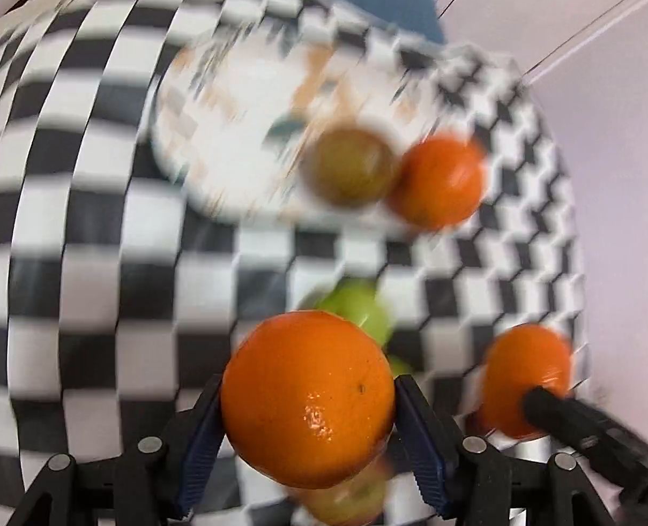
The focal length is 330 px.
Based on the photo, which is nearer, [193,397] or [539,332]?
[539,332]

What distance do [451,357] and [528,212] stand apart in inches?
8.20

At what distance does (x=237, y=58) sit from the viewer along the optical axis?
0.230m

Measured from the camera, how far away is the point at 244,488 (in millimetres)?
179

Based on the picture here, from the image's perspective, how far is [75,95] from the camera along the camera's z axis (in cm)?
16.9

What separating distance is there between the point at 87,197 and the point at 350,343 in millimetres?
193

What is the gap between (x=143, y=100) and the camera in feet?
0.652

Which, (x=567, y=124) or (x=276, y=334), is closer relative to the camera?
(x=276, y=334)

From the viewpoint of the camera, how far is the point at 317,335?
0.092m

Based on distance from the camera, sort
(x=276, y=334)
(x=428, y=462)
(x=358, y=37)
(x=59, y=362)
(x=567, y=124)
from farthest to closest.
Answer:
(x=567, y=124) > (x=358, y=37) > (x=59, y=362) > (x=276, y=334) > (x=428, y=462)

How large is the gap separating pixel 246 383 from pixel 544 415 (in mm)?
133

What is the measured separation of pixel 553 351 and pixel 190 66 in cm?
31.2

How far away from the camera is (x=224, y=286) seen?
21.9 centimetres

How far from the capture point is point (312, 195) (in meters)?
0.256

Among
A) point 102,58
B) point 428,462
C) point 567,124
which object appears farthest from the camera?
point 567,124

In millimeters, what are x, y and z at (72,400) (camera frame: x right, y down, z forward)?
(-158, 83, 149)

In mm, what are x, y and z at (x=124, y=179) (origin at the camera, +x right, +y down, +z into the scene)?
(-133, -60, 190)

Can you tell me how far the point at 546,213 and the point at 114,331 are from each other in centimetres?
45.7

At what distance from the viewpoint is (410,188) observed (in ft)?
0.815

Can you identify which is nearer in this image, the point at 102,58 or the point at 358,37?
the point at 102,58

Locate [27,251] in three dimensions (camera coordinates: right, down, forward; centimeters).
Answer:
(-18.9, -1.3, 14.8)

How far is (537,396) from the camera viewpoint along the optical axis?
12.4 centimetres

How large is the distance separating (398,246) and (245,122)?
167 mm
